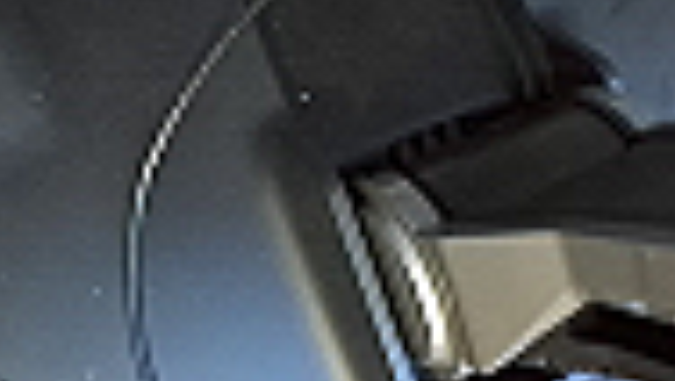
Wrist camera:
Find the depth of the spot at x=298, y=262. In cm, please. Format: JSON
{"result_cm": 39.5}
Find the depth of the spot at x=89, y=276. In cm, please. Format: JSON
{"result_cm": 36.9}
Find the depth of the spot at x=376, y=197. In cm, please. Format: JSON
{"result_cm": 36.0}
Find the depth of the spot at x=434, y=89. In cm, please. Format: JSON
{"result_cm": 46.5}
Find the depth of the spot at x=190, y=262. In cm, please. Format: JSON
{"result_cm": 38.4}
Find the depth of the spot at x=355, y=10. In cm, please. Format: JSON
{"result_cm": 46.2}
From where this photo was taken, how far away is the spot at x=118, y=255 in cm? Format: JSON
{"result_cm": 37.4}
